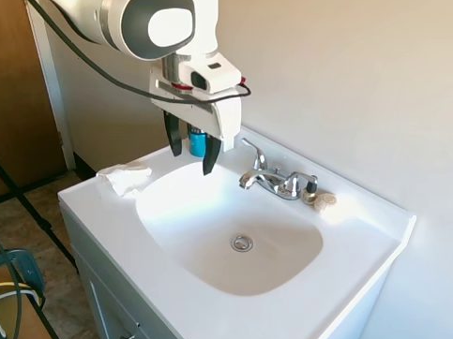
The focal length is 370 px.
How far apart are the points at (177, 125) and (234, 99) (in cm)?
16.2
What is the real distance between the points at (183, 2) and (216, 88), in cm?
12.2
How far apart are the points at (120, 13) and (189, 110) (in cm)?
20.1
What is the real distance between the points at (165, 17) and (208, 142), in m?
0.222
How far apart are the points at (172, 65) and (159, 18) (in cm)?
10.9
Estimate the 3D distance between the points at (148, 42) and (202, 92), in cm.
12.1
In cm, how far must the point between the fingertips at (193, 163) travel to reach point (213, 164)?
5.5
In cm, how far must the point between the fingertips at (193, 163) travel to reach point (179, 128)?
7.0
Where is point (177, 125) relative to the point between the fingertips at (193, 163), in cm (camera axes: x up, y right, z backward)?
7.1, -2.8, 1.5
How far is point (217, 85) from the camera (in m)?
0.524
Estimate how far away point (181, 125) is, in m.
0.683
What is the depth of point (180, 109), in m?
0.620
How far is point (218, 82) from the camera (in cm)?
52.5
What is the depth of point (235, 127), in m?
0.572
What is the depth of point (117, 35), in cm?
45.2
